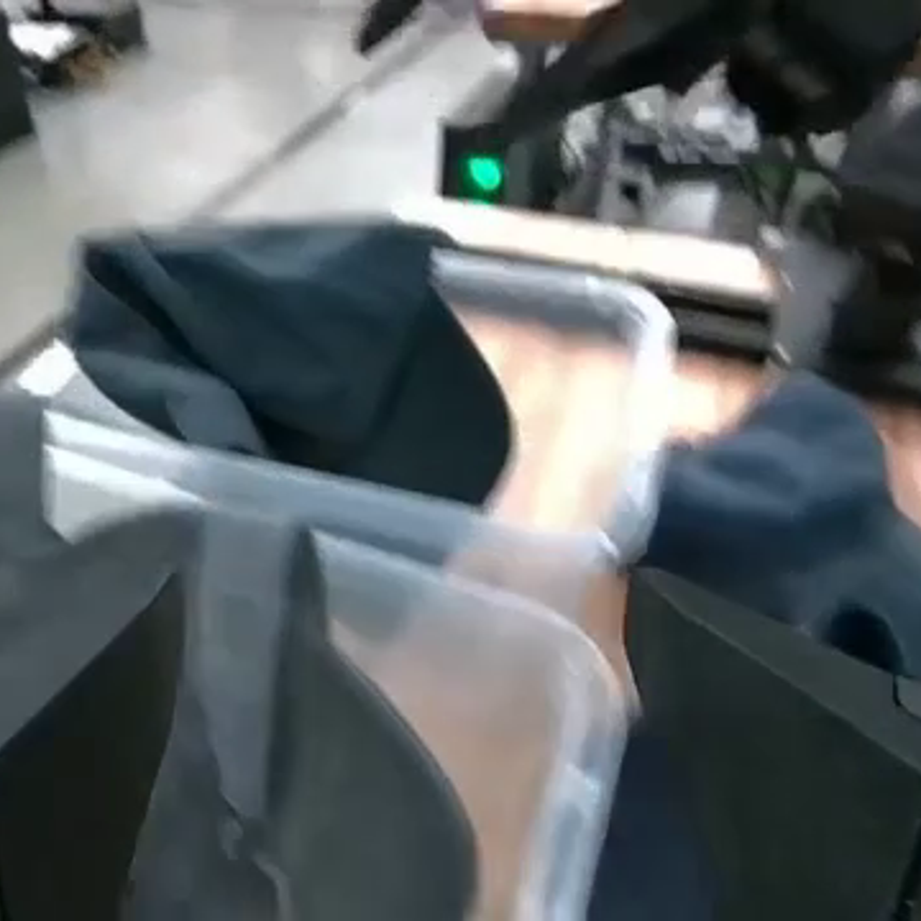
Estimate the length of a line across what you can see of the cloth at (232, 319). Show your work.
Actual span ≈ 20.6 cm
Opposite edges: (79, 286), (492, 376)
Apparent span = √((492 - 79)² + (376 - 286)²) = 423 px
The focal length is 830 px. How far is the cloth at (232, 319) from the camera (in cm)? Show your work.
Distance = focal length × actual span / apparent span = 830 × 20.6 / 423 = 40.4 cm
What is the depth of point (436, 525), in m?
0.288
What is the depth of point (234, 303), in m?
0.372
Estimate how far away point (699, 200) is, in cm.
250.8
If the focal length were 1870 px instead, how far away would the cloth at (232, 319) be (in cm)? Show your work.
Distance = focal length × actual span / apparent span = 1870 × 20.6 / 423 = 91.1 cm
